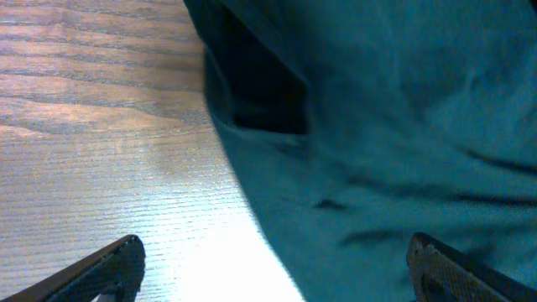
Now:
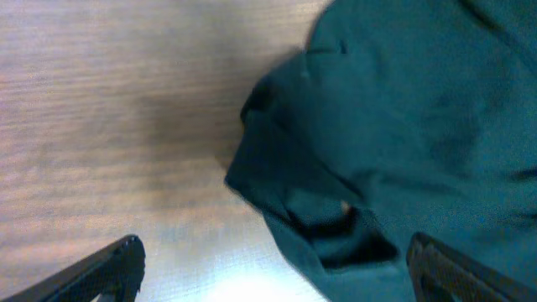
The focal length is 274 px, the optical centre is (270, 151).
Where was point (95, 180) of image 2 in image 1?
[121, 50]
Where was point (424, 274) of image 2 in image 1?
on the gripper
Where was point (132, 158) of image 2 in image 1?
[161, 34]
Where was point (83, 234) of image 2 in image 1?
[107, 102]
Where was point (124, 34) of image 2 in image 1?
out of view
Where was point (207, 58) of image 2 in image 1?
out of view
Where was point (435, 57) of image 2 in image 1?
out of view
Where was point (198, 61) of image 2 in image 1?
out of view
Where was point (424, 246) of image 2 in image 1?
on the gripper
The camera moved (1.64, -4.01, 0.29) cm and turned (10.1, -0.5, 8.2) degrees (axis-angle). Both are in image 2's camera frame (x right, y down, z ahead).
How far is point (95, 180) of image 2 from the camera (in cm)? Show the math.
In image 1: (121, 50)
Lens distortion: small
Corrected for the turn = (121, 50) rotated by (-10.1, 0.5, -8.2) degrees = (121, 123)
Parallax in y = 123 − 180 = -57 px
Pixels from centre = 123 − 151 = -28 px
Depth = (focal length × move down − pixels from centre × move ahead) / parallax = (274 × (-4.01) − (-28) × 0.29) / (-57) = (-1098.74 − (-8.12)) / (-57) = -1090.62 / (-57) = 19.1 cm
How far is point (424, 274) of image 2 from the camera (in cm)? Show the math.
In image 1: it moves with the camera, so can't triangulate
Depth by eye ≈ 8.5 cm
